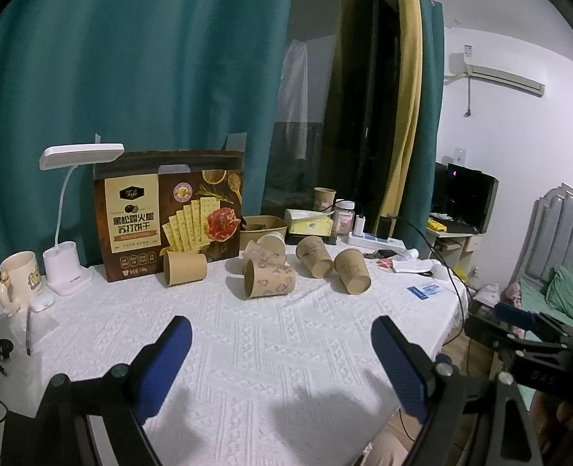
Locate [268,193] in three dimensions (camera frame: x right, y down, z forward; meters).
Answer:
(-0.109, -0.243, 1.507)

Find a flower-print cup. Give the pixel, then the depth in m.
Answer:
[268, 281], 0.432 m

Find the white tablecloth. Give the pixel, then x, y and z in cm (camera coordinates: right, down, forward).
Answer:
(267, 354), at (-2.6, 17.3, 32.1)

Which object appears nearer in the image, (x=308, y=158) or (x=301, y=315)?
(x=301, y=315)

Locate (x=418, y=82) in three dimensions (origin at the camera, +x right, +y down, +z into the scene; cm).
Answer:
(65.6, -76.0, 92.4)

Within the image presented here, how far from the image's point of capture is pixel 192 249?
524 mm

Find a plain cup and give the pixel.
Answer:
(184, 269)

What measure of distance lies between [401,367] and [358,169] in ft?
4.242

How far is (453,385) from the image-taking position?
0.057m

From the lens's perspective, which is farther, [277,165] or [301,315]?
[277,165]

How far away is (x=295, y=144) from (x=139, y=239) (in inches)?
50.71

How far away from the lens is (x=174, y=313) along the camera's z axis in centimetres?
37.4

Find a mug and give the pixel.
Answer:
(18, 278)

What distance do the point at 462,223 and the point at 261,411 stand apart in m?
1.846

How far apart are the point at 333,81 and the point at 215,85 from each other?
102.3 cm

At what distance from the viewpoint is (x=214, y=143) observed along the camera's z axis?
1.972 ft

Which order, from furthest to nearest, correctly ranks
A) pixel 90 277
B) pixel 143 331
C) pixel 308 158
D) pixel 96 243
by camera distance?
pixel 308 158
pixel 96 243
pixel 90 277
pixel 143 331

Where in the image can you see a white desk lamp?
[62,264]

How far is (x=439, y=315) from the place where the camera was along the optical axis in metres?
0.438

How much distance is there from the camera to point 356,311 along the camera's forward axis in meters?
0.440

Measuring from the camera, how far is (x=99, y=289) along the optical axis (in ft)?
1.243

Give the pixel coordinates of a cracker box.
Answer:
[172,214]

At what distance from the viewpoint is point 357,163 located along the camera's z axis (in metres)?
1.279
